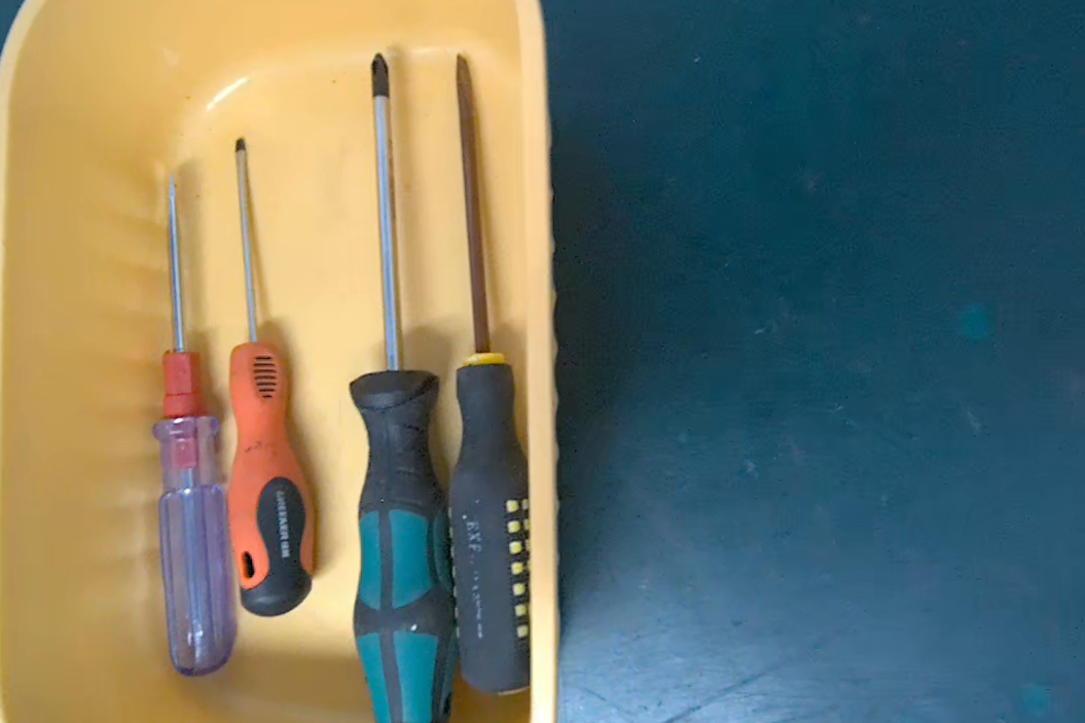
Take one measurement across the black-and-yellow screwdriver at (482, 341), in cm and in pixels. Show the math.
Actual span: about 18.7 cm
Edge pixels: (473, 92), (496, 692)
Span in the image = sqrt((496 - 473)^2 + (692 - 92)^2) = 600 px
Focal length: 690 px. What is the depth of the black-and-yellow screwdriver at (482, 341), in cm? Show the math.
Depth = focal length * actual span / span in the image = 690 * 18.7 / 600 = 21.5 cm
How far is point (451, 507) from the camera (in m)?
0.22
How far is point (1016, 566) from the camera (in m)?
0.21
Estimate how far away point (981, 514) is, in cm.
21.1
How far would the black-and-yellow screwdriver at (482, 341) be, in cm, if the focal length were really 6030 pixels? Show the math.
Depth = focal length * actual span / span in the image = 6030 * 18.7 / 600 = 187.9 cm
